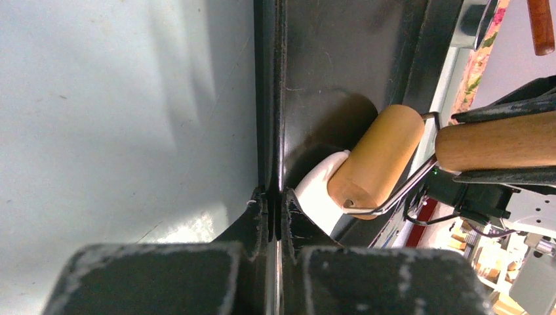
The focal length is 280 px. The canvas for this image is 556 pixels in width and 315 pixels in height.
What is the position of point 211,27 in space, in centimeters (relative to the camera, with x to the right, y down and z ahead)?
(-2.4, -4.5, 9.8)

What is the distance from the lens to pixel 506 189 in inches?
18.96

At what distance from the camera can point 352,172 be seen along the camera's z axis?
182 millimetres

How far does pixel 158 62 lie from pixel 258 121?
0.180ft

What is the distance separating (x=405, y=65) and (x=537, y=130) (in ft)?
0.446

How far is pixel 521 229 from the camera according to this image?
0.457m

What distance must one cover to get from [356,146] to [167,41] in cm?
15.0

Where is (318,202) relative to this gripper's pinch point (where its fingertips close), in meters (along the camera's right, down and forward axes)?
(0.027, 0.011, 0.039)

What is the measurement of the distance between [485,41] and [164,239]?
2.107ft

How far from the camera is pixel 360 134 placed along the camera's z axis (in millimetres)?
227

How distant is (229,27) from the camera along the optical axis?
0.103m

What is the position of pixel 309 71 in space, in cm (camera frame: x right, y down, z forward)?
(1.5, -4.5, 14.8)

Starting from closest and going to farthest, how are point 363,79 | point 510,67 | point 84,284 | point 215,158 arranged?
point 84,284, point 215,158, point 363,79, point 510,67

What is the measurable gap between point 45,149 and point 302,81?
110mm

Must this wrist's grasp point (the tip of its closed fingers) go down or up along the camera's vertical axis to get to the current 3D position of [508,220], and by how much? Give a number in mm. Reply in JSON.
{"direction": "down", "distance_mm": 84}

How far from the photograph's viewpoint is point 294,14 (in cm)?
12.6

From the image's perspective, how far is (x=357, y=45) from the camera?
178mm

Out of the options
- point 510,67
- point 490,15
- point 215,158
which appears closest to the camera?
point 215,158

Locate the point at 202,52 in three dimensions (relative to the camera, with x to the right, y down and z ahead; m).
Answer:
(-0.027, -0.037, 0.098)

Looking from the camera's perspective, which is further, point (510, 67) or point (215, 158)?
point (510, 67)

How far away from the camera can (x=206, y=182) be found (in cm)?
12.3

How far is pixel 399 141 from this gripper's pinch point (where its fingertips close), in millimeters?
105

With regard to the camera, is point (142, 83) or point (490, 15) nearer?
point (142, 83)

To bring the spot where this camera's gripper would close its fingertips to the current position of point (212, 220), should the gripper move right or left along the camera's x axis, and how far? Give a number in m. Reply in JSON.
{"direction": "left", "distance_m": 0.031}

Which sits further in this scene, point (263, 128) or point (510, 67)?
point (510, 67)

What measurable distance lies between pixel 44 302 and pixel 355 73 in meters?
0.189

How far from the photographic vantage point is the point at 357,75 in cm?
19.2
